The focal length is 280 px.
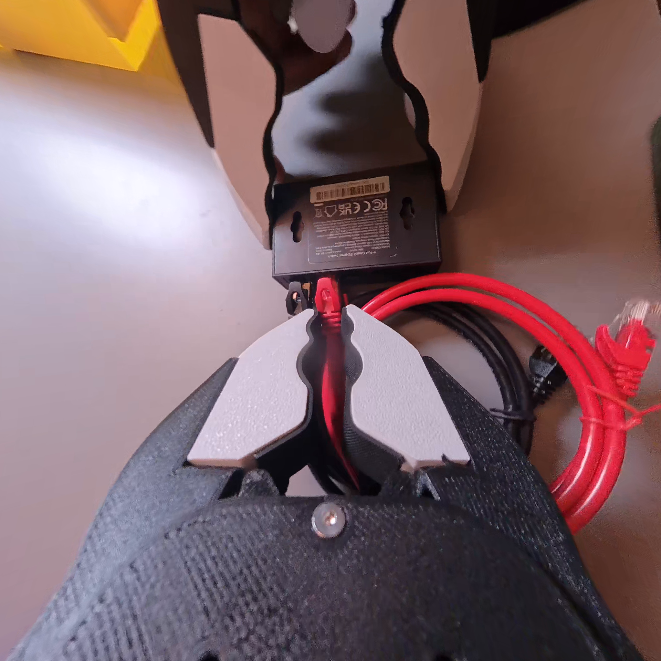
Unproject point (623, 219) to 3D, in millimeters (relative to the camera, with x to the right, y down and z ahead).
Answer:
(155, -59, 147)

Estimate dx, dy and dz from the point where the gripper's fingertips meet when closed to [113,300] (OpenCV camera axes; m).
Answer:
(-0.141, -0.011, 0.037)

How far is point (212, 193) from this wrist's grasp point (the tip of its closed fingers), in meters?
0.12

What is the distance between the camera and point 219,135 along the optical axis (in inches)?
4.68

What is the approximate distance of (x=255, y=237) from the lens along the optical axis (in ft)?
0.57

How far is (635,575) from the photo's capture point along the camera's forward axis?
0.12m

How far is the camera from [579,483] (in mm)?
105

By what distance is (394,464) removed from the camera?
6.5 cm

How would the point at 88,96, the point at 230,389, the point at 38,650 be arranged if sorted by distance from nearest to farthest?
the point at 38,650, the point at 230,389, the point at 88,96

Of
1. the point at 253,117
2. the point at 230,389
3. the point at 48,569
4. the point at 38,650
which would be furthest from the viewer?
the point at 48,569

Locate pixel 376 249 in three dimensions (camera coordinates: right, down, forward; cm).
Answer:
(2.3, -4.0, 13.5)

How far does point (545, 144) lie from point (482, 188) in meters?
0.04

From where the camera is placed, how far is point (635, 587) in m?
0.12

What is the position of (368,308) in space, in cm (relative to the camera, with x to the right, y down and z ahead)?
(1.9, -1.1, 14.1)

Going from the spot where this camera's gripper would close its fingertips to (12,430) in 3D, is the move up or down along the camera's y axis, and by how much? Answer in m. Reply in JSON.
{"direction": "down", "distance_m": 0.072}

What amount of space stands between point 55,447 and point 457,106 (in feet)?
0.92

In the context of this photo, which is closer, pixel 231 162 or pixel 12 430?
pixel 231 162

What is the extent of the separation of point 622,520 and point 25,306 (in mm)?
361

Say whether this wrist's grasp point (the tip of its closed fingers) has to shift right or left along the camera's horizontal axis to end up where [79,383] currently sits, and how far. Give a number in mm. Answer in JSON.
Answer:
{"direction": "left", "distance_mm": 157}

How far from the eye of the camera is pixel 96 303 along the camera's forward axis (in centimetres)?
18.2

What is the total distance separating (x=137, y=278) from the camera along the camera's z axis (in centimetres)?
18.1

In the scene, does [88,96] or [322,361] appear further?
[88,96]

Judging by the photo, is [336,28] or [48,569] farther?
[48,569]

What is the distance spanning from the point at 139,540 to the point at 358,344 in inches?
2.98

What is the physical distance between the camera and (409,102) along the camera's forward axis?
0.17 m

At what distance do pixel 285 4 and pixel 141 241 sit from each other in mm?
152

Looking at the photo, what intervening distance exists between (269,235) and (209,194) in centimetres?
6.7
